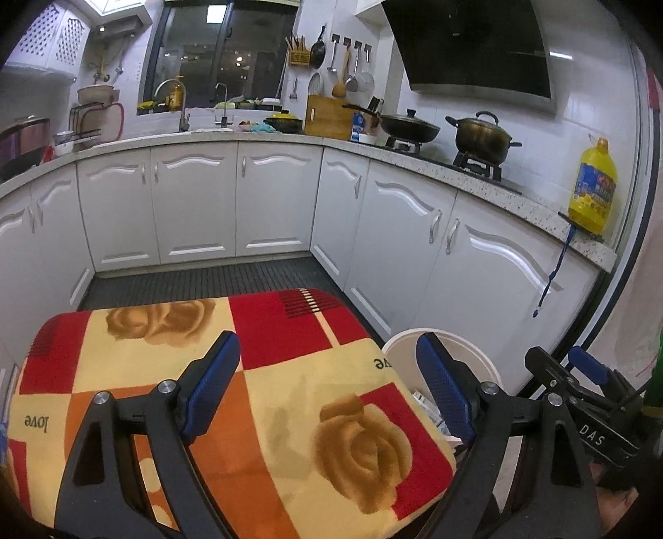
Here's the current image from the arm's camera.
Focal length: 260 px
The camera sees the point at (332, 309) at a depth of 16.6 inches.
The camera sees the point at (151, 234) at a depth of 44.4 inches.
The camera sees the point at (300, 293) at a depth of 17.6 inches.
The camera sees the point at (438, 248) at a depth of 28.3 inches.
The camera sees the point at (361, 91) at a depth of 55.9 inches.
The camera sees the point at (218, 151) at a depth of 42.7 inches.
